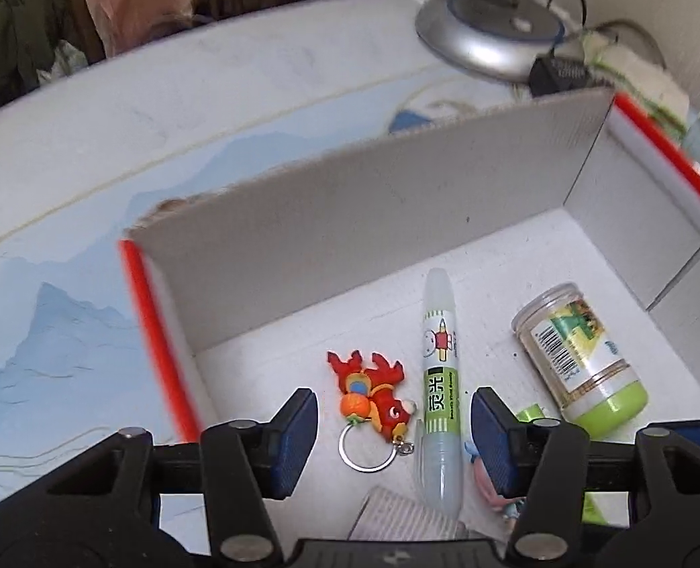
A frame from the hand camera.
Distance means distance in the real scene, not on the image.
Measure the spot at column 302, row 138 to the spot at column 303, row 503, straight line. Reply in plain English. The distance from the spot at column 302, row 138 to the spot at column 303, row 503 is 25.7 cm.
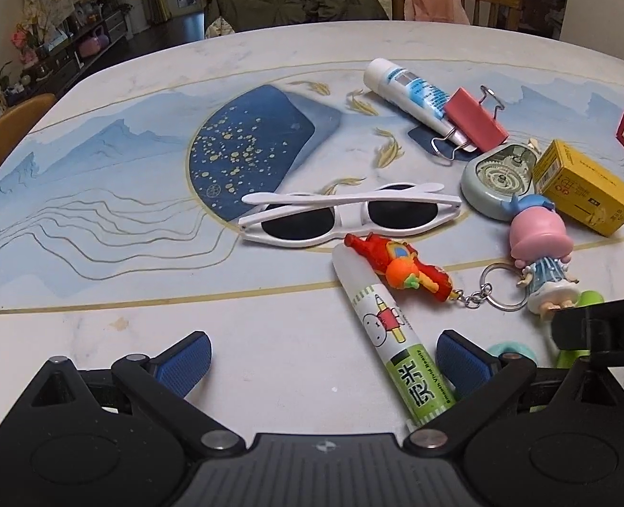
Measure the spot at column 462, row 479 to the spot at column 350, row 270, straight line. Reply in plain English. The distance from the spot at column 462, row 479 to the spot at column 350, row 270 is 12.2 cm.
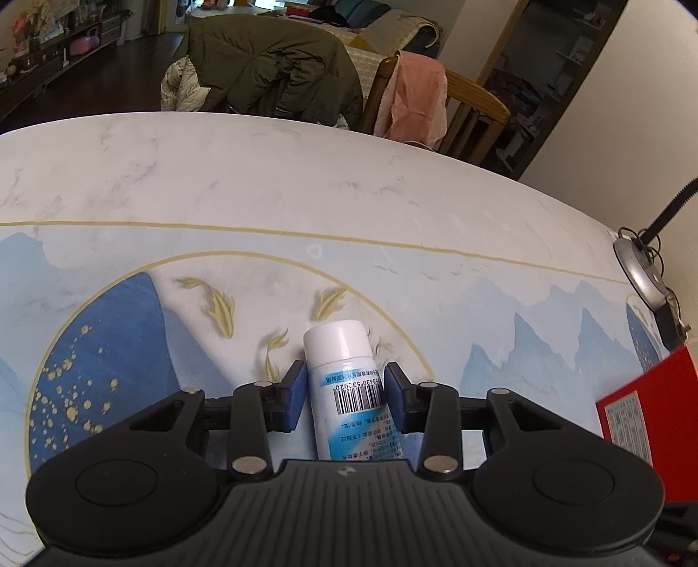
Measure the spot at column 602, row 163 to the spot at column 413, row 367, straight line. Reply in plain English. The distance from the spot at column 602, row 163 to the spot at column 413, row 367 is 94.5 cm.
